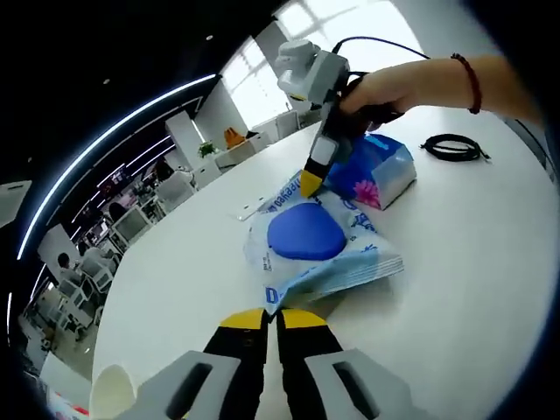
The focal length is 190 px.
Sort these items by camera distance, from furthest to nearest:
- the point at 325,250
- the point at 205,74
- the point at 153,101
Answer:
the point at 205,74 > the point at 153,101 > the point at 325,250

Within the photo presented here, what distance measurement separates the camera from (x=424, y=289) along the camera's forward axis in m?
0.101

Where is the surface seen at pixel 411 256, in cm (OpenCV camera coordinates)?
(11.8, 3.1, 12.9)

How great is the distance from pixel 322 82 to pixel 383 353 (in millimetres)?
230

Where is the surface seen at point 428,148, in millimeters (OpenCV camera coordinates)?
(278, -135, 234)

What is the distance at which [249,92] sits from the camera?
3342 millimetres

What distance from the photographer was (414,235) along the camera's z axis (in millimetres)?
144

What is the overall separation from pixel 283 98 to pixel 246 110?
1.254m

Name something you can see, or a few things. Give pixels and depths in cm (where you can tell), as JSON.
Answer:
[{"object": "coiled black cable", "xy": [452, 147]}, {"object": "white table", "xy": [192, 271], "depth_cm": 26.8}, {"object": "blue tissue packet", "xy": [377, 171], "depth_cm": 18.1}, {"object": "wet-wipe pack", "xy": [319, 249], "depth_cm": 15.0}]

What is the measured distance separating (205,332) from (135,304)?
0.238 meters

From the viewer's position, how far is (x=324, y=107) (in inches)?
6.33

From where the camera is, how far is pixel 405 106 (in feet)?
0.446

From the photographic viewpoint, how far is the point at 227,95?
12.468 feet

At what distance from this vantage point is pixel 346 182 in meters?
0.222

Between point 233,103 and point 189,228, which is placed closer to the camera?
point 189,228

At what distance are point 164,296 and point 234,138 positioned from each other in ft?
11.654

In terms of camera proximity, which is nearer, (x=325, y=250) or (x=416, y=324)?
(x=416, y=324)

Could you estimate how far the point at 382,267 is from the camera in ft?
0.319
